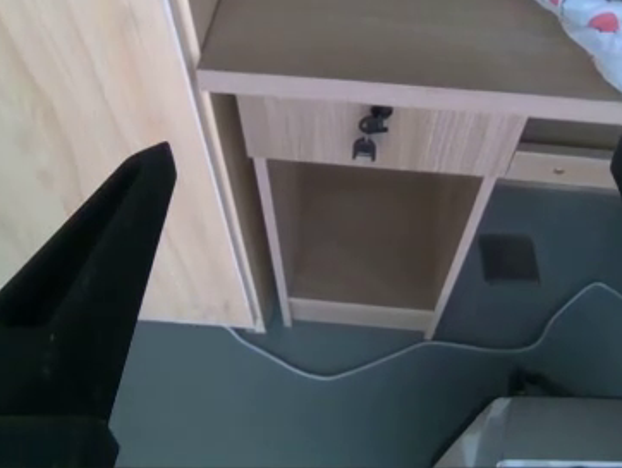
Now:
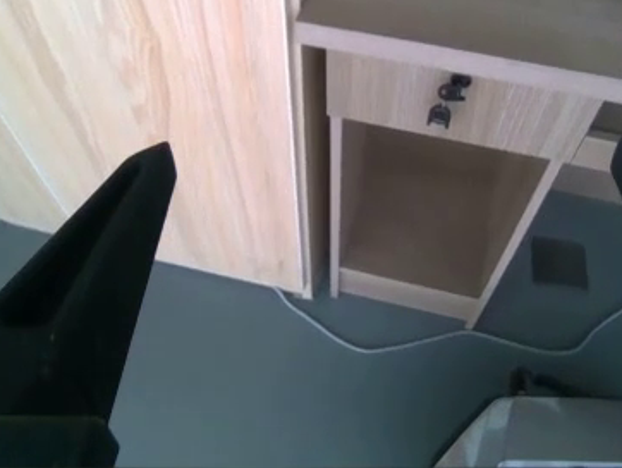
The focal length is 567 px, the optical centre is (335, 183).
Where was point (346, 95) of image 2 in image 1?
[265, 136]
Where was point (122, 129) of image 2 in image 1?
[30, 195]
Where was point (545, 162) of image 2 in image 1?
[479, 179]
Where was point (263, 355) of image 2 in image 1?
[221, 399]
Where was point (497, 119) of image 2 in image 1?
[424, 144]
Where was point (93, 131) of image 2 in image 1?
out of view
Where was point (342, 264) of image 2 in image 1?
[291, 295]
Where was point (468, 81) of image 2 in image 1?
[389, 112]
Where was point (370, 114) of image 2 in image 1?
[293, 152]
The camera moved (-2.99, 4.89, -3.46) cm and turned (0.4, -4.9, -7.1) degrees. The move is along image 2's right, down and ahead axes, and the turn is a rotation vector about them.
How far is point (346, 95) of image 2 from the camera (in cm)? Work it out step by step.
Same point in image 1: (265, 136)
Lens distortion: small
Without the rotation = (265, 136) rotated by (-0.4, 4.9, 7.1) degrees = (320, 135)
Disparity in y = 135 - 95 = 40 px
Pixels from centre = 135 - 183 = -48 px
Depth = (focal length * move down - pixels from centre * move ahead) / disparity = (567 * 4.89 - (-48) * (-3.46)) / 40 = (2772.63 - 166.08) / 40 = 2606.55 / 40 = 65.2 cm
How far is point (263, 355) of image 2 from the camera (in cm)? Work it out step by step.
Same point in image 1: (221, 399)
Lens distortion: small
Without the rotation = (221, 399) rotated by (-0.4, 4.9, 7.1) degrees = (245, 388)
Disparity in y = 388 - 355 = 33 px
Pixels from centre = 388 - 183 = 205 px
Depth = (focal length * move down - pixels from centre * move ahead) / disparity = (567 * 4.89 - 205 * (-3.46)) / 33 = (2772.63 - (-709.3)) / 33 = 3481.93 / 33 = 105.5 cm
